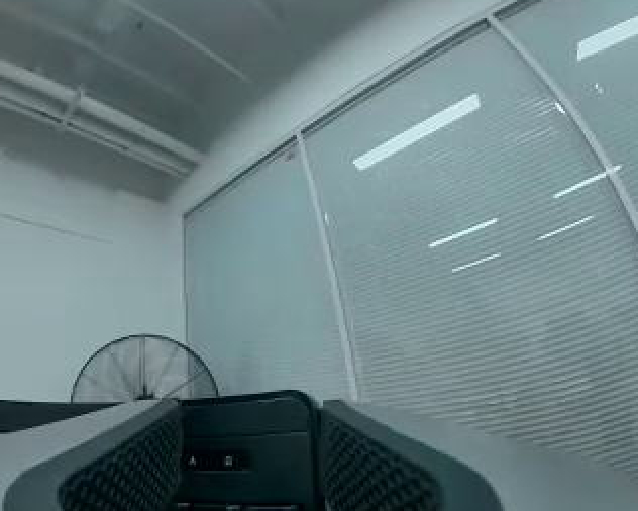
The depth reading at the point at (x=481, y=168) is 1.03 m.
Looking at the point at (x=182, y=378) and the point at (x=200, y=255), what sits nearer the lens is the point at (x=182, y=378).
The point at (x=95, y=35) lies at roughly 1.44 m from the camera.
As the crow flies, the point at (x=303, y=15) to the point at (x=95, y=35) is 1.44 m.
